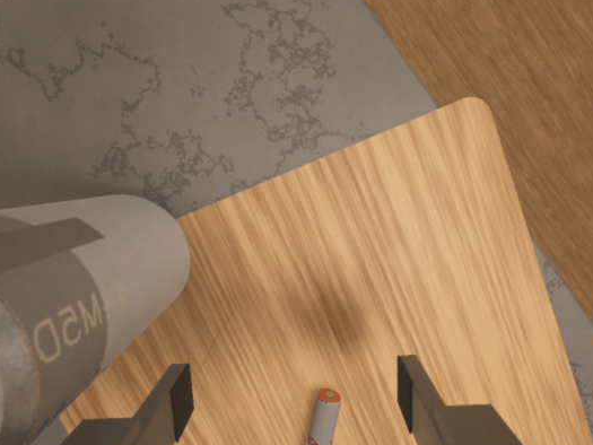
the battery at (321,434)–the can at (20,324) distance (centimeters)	16.6
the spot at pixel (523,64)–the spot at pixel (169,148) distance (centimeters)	87.0
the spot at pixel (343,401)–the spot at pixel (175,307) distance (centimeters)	11.1
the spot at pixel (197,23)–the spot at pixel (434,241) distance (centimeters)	16.3
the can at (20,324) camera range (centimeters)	8.3
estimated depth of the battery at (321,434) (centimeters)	19.8
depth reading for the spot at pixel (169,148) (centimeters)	19.4
